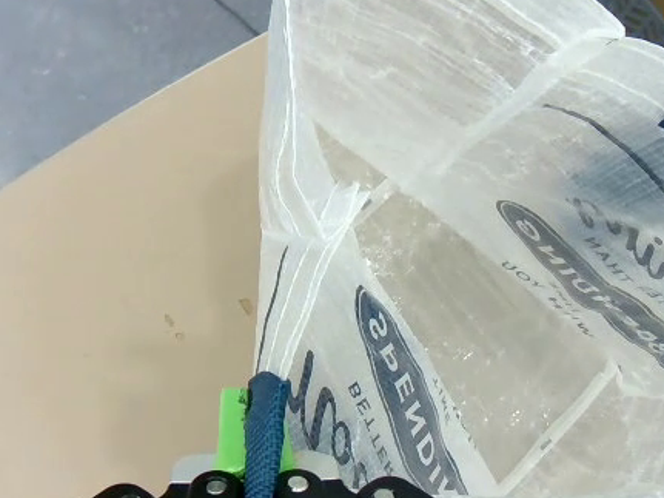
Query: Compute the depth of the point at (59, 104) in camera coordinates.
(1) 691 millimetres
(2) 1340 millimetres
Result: 2
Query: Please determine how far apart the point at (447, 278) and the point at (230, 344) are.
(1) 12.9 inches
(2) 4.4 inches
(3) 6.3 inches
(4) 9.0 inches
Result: 3
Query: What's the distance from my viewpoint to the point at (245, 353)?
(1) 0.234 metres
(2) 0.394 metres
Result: 2
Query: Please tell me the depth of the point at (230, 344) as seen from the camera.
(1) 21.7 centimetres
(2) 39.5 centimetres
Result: 2
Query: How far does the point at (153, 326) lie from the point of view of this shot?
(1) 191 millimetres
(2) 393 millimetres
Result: 2
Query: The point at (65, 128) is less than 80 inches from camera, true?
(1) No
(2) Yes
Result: 2
